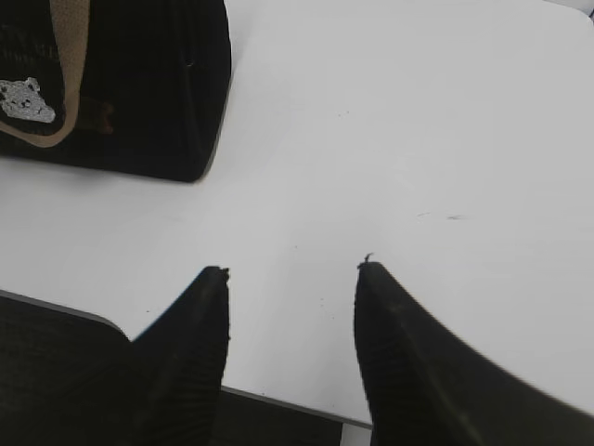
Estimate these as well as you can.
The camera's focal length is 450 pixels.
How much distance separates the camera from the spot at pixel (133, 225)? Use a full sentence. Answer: The camera is separated from the spot at pixel (133, 225) by 36.9 cm.
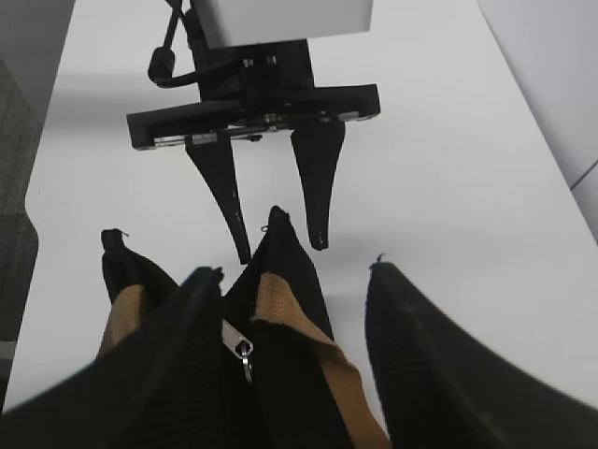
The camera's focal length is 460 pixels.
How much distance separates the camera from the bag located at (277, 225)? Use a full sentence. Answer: The camera is separated from the bag located at (277, 225) by 25.8 cm.
